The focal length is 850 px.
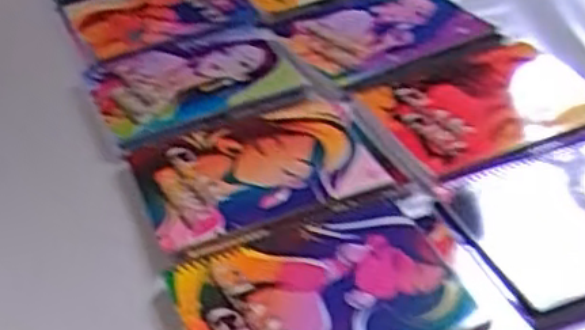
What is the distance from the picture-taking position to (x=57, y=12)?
38.20 inches

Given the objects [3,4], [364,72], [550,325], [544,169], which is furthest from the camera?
[3,4]

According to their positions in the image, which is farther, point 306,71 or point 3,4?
point 3,4

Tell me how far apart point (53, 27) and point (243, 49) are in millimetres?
238

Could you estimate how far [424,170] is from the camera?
2.370ft

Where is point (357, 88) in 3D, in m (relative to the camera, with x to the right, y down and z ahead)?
(0.061, -0.072, 0.801)

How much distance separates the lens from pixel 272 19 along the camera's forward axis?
3.027ft

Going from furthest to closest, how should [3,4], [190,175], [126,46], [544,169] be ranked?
[3,4] → [126,46] → [190,175] → [544,169]

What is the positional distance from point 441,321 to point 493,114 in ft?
0.835

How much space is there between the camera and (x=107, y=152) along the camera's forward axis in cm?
78.7

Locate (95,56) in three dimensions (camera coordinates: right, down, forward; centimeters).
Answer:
(-21.2, -11.7, 90.6)

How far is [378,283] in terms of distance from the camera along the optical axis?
621 millimetres

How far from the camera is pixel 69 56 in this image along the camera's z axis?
3.001 ft

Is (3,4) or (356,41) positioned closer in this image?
(356,41)

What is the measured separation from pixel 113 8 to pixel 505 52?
0.433 m

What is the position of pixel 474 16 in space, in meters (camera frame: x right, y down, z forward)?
(0.188, -0.153, 0.884)

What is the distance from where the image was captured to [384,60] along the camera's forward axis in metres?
0.847

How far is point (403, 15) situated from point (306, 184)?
27.9cm

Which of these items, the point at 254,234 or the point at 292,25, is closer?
the point at 254,234

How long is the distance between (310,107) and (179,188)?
0.158 metres

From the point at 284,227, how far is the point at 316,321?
97 mm

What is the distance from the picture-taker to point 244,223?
2.205 feet

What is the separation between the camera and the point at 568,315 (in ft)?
1.938
